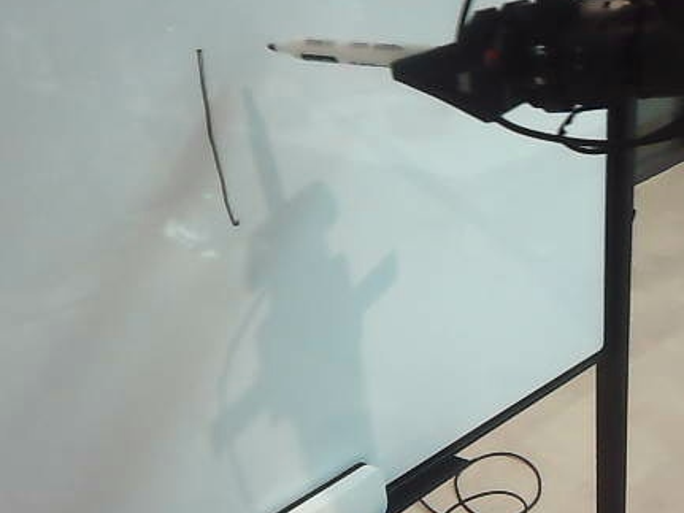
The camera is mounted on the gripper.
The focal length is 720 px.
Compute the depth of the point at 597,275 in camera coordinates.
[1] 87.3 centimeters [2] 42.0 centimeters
[1] 87.3 centimeters
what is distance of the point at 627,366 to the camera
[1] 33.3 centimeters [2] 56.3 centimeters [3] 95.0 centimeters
[3] 95.0 centimeters
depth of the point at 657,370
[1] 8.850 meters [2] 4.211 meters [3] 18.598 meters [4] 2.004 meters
[4] 2.004 meters
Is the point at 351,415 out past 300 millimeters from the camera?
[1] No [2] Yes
[2] Yes
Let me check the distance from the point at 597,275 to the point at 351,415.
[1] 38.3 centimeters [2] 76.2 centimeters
[1] 38.3 centimeters
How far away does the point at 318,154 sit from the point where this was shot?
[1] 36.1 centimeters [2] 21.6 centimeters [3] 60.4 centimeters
[3] 60.4 centimeters
